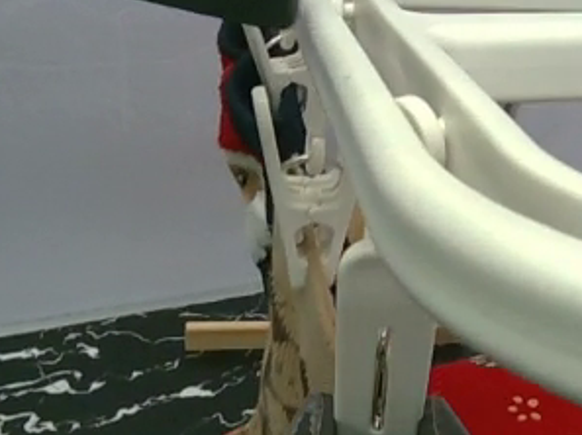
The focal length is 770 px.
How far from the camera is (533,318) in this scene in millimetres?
66

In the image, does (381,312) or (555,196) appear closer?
(555,196)

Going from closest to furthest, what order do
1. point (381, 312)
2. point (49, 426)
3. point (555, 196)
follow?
point (555, 196) → point (381, 312) → point (49, 426)

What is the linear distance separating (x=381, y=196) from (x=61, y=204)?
64.8cm

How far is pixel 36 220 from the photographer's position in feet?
2.282

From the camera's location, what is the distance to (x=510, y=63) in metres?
0.126

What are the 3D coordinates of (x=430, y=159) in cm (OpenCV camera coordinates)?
(1.6, -0.6, 8.7)

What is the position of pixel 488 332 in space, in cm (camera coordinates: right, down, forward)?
(1.8, 1.1, 6.9)

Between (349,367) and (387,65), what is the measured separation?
0.157ft

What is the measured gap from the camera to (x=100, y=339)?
695 millimetres

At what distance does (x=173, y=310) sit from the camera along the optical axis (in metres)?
0.739

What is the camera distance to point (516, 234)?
0.070 meters

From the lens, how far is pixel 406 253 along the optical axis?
79 mm

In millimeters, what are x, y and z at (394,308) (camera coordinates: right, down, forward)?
(15, 13, 109)

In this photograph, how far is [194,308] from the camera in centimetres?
74.9

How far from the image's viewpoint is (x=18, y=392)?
63.5cm

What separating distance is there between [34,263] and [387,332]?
64.9cm

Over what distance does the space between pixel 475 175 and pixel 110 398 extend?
0.595 meters

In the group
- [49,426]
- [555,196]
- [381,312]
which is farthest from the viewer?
[49,426]

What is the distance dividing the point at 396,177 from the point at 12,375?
63.0cm

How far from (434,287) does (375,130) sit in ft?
0.083
